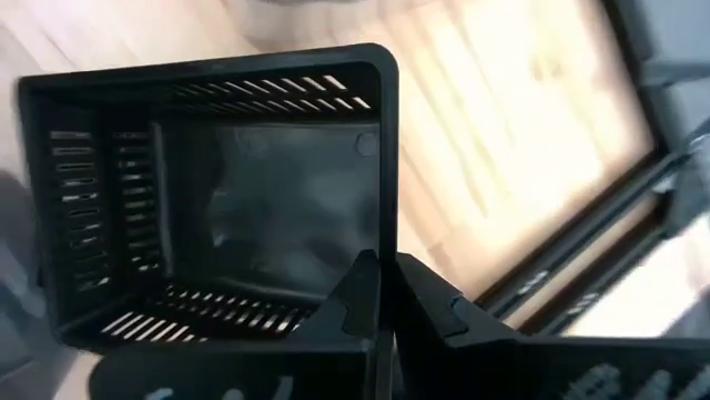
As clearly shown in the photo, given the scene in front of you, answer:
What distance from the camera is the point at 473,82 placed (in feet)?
0.946

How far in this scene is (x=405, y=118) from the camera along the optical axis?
277 mm

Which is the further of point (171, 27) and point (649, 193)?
point (649, 193)

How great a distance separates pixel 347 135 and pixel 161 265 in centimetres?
13.2

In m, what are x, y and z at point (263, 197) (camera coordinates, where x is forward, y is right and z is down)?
(0.188, -0.046, -0.003)

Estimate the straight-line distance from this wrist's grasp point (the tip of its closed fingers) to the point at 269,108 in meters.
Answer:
0.092

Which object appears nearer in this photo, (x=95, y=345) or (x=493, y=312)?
(x=95, y=345)

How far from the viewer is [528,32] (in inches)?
11.67

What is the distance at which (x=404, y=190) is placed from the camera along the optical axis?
28.3 cm

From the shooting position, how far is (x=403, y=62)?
269 mm

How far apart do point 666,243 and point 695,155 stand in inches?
3.77

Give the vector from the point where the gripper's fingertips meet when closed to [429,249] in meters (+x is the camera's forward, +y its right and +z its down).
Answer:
(0.187, 0.054, 0.020)

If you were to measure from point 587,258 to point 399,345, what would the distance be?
34.2 cm

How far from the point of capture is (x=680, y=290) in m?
0.399

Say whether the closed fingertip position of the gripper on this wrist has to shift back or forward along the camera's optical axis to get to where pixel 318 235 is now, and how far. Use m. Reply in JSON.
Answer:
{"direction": "forward", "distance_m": 0.072}

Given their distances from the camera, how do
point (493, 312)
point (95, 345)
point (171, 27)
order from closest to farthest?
point (95, 345), point (171, 27), point (493, 312)

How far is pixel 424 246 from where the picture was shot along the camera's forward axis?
0.968 feet

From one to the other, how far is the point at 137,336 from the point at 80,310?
0.030m

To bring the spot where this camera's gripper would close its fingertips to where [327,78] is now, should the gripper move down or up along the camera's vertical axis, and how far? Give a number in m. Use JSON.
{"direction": "up", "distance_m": 0.057}

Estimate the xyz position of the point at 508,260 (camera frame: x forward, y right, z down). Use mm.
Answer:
(321, 141, 52)

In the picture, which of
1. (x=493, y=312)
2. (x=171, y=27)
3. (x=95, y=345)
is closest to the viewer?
(x=95, y=345)

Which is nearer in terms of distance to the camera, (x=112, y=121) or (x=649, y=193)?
(x=112, y=121)

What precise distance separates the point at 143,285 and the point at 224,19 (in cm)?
17.1

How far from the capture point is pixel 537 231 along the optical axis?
32.7cm

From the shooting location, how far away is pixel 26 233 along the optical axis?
0.708 ft

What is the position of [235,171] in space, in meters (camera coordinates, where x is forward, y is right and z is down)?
(0.190, -0.061, -0.016)

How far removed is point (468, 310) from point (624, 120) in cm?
37.3
